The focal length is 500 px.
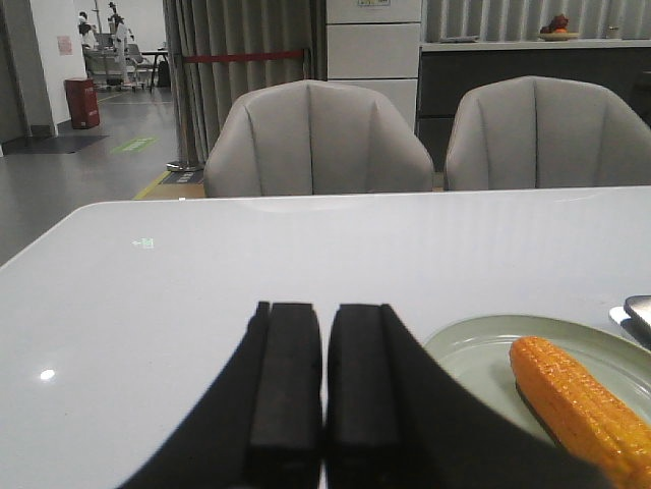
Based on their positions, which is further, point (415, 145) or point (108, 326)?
point (415, 145)

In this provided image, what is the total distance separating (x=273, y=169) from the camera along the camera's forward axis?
1.10 m

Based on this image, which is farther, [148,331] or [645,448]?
[148,331]

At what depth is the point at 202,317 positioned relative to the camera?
0.50 m

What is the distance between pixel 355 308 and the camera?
0.363 feet

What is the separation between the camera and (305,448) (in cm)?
7.1

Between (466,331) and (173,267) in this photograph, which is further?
(173,267)

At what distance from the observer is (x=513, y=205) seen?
0.80 meters

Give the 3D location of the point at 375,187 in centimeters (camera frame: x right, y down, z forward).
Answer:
(11.0, -7.5, 110.3)

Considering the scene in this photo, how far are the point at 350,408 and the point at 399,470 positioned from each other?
0.46 inches

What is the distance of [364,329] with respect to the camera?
0.10 meters

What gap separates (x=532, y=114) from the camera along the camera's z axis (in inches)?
45.84

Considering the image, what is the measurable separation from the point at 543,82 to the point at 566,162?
198 mm

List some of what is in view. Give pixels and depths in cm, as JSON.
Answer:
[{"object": "plate", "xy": [478, 351], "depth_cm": 42.2}]

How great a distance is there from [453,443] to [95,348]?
459mm

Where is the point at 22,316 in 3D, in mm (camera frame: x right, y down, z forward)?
(-310, 96, 514)

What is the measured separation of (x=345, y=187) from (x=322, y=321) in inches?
26.22

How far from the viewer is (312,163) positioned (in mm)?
1144
